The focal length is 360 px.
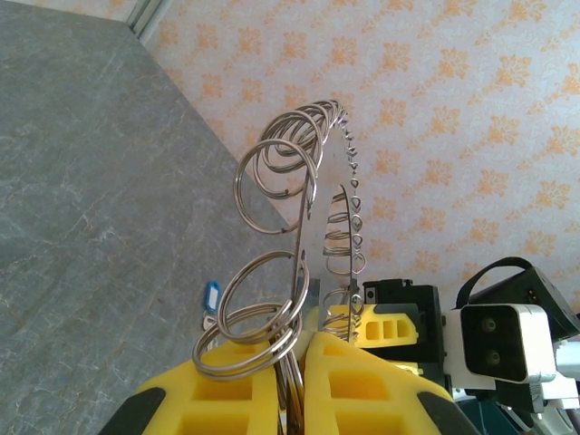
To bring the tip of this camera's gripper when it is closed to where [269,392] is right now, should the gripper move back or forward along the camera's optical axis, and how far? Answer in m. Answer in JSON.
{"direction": "back", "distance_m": 0.031}

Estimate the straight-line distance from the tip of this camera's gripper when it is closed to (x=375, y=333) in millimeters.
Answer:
142

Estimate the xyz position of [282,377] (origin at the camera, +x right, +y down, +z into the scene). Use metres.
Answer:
(-0.001, 0.032, 0.071)

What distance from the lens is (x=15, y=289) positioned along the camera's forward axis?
32.2cm

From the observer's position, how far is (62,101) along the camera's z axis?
1.579ft

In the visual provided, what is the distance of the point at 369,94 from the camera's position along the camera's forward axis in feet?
2.154

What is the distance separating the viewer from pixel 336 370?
71 millimetres

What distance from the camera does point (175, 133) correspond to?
0.626 meters

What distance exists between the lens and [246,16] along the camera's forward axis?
0.682 meters

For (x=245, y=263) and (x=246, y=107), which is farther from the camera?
(x=246, y=107)

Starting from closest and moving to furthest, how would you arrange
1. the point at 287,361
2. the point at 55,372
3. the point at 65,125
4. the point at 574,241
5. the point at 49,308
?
the point at 287,361
the point at 55,372
the point at 49,308
the point at 65,125
the point at 574,241

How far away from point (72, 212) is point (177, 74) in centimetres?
48.3

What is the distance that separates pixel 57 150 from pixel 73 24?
0.295 metres

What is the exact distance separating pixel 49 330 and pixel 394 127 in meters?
0.603

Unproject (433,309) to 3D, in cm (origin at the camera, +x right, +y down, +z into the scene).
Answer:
(10.2, 6.3, 24.4)

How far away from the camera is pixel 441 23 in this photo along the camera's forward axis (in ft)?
1.900

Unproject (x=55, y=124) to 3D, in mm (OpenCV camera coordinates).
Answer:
(-295, -120, 453)

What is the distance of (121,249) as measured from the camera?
42.3 centimetres

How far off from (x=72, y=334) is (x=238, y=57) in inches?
23.13

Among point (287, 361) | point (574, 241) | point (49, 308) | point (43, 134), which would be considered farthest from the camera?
point (574, 241)

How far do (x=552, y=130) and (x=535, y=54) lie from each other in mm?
124

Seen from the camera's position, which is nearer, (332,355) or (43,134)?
(332,355)

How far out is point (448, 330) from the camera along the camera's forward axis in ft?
0.792

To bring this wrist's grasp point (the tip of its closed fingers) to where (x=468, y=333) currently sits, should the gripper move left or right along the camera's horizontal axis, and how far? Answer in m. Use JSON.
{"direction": "right", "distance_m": 0.115}

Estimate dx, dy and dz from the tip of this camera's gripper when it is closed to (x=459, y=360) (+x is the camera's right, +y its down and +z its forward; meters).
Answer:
(0.112, 0.058, 0.137)

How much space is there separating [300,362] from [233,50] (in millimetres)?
745
